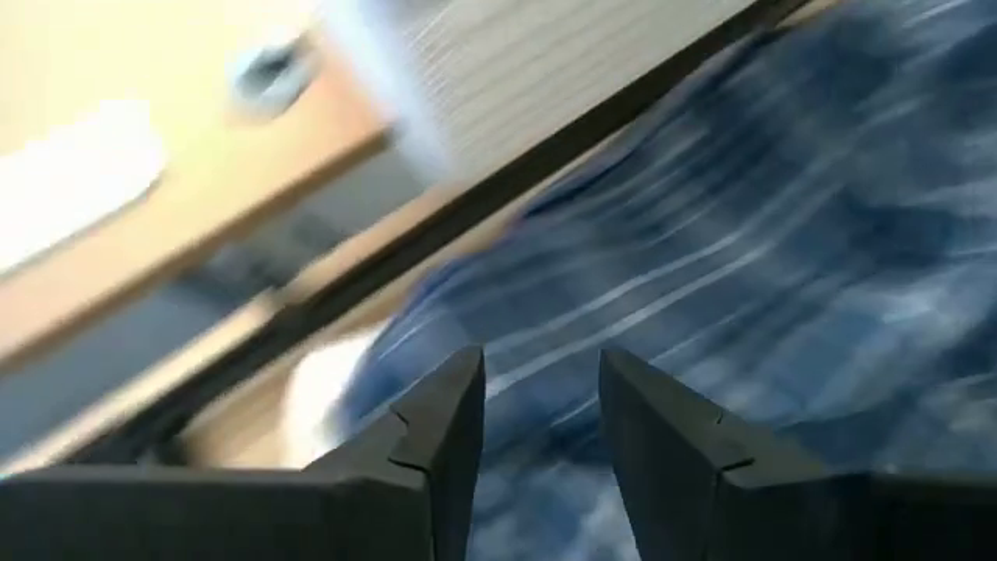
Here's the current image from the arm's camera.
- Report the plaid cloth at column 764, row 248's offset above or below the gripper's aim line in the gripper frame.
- 0.032 metres down
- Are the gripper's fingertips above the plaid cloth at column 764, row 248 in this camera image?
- no
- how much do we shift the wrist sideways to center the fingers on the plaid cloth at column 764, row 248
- 0.155 metres to the right
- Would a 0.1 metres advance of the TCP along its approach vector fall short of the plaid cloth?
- yes
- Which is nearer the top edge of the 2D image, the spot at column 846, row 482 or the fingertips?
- the fingertips
